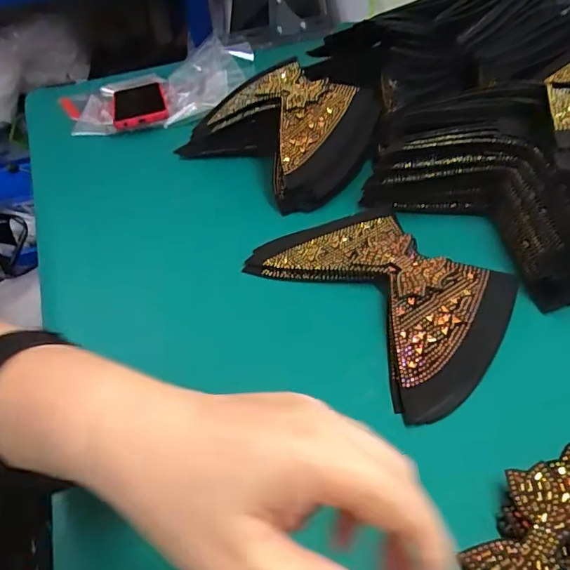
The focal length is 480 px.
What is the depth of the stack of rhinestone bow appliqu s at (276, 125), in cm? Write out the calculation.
Endpoints: (174, 152), (369, 152)
Actual span ≈ 22.8 cm
Span in the image = 369 - 174 = 195 px
Distance from the camera = focal length * actual span / span in the image = 480 * 22.8 / 195 = 56.1 cm
